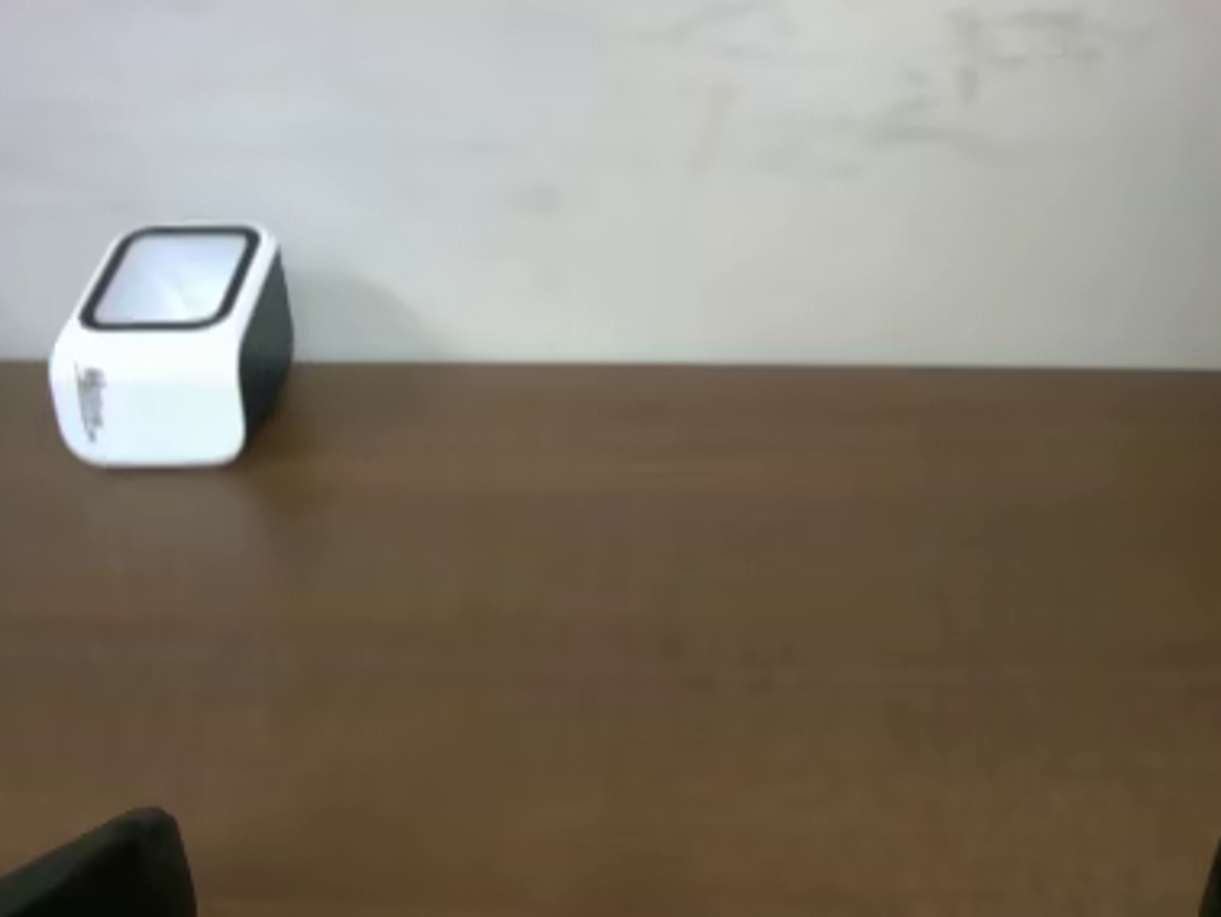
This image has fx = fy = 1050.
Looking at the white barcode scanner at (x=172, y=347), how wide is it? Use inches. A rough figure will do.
That'd be about 4 inches.
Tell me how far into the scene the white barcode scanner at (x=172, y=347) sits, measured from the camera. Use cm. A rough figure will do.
It's 49 centimetres away.
